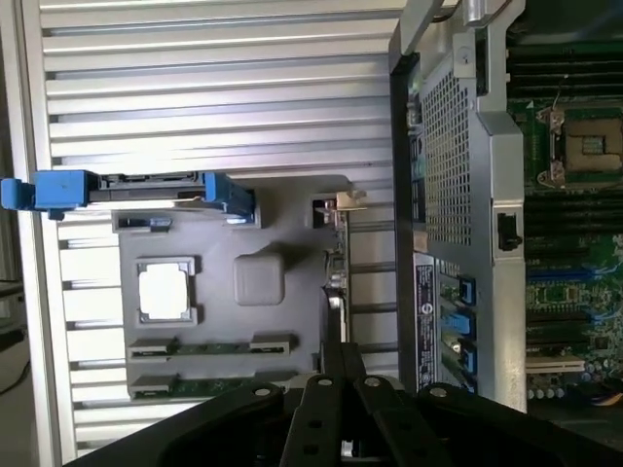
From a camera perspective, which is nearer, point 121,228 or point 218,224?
point 121,228

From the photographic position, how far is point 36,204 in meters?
0.203

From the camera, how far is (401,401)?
0.097m

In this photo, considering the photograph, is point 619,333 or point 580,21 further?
point 619,333

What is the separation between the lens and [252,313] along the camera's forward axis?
0.361 m

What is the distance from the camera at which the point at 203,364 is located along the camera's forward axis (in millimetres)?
364

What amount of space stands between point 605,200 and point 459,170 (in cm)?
20.6

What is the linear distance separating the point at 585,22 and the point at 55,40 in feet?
1.548

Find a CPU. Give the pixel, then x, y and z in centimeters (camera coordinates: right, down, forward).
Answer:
(165, 291), at (-13.2, 4.9, 34.7)

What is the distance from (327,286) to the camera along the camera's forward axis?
312 millimetres

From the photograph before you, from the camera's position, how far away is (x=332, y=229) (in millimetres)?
358

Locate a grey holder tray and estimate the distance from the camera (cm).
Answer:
(258,225), 32.1 cm

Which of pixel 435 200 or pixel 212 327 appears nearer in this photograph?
pixel 435 200

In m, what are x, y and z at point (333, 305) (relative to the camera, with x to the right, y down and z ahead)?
(0.017, 0.052, 0.291)

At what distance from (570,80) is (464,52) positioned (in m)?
0.203

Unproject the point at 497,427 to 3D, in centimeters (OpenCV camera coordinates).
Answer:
(4.2, 4.3, 8.6)

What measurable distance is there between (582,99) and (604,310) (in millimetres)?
194

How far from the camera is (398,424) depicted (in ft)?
0.273

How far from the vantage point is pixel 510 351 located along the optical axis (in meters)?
0.197
